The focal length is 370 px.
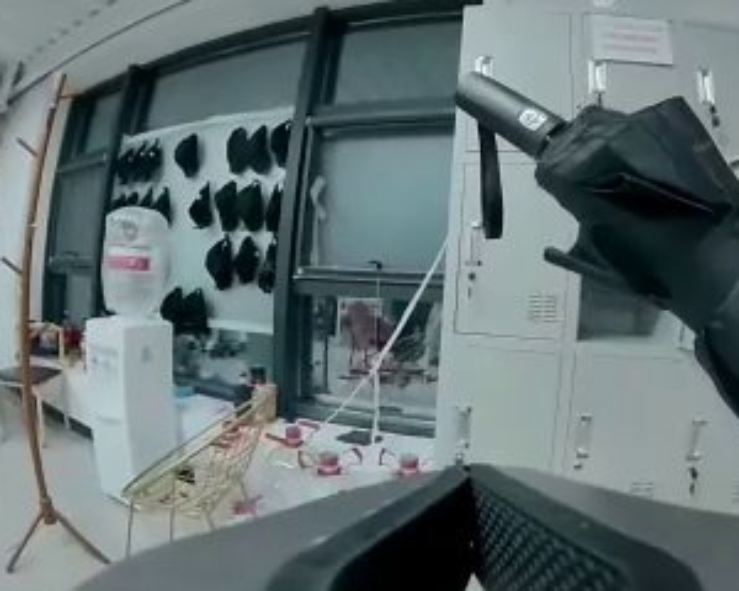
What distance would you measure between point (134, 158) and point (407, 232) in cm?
204.1

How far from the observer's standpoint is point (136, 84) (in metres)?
2.450

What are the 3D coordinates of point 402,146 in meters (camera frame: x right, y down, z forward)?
(0.138, -0.701, 1.671)

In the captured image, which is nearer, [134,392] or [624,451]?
[624,451]

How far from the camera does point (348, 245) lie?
1.780 metres

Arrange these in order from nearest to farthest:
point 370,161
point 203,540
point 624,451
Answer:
point 203,540 → point 624,451 → point 370,161

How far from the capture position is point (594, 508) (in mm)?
75

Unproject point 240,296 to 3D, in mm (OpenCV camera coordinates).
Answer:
(-690, 10, 2011)

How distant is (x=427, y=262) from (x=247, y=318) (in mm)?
1005

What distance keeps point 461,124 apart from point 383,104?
95.7 cm

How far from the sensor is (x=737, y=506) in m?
0.576

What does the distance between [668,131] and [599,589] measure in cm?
18.6

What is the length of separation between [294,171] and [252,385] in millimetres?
1033

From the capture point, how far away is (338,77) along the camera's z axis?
189.0cm

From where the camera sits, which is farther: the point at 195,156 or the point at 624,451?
the point at 195,156

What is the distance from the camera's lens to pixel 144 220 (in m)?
1.519

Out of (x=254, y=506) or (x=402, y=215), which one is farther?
(x=402, y=215)

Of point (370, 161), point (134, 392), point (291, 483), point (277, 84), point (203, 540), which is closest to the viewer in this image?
point (203, 540)

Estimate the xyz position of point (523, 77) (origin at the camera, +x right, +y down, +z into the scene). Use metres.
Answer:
(0.362, -0.548, 0.780)

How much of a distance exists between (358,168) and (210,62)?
150.4 centimetres

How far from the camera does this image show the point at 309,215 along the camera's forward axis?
181.9cm

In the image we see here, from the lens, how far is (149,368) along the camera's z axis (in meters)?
1.538

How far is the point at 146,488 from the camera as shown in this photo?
1098 mm
